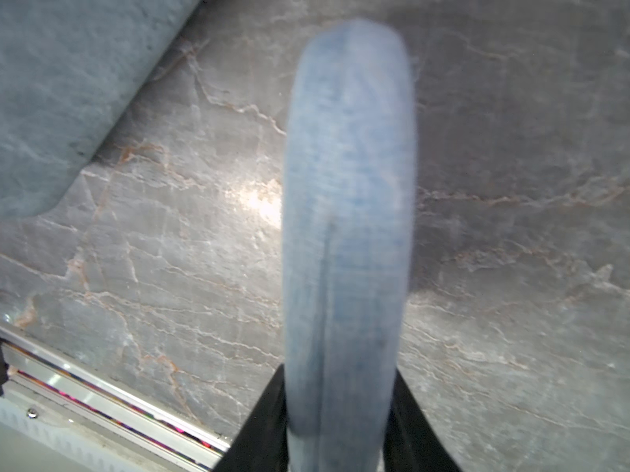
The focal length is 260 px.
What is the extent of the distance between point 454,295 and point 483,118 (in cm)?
6.3

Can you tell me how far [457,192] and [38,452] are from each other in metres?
0.408

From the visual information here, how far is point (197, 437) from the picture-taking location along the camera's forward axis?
19.7cm

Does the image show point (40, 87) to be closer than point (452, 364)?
Yes

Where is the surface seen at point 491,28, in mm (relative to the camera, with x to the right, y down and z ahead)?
(51, -56, 72)

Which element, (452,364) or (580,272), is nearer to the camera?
(580,272)

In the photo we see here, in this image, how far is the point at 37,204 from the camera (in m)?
0.102

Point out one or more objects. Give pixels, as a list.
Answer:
- blue glasses case [347, 183]

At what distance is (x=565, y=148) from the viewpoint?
78 mm

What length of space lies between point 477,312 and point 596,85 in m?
0.080

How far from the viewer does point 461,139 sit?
0.277 feet

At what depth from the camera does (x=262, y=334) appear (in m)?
0.140

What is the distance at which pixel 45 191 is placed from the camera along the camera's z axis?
0.099m

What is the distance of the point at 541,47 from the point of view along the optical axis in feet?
0.232

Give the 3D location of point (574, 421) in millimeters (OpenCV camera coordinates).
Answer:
(117, 78, 113)

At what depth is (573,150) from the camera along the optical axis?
0.254ft

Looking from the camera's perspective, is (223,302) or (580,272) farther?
(223,302)

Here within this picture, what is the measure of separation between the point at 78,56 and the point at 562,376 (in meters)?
0.193
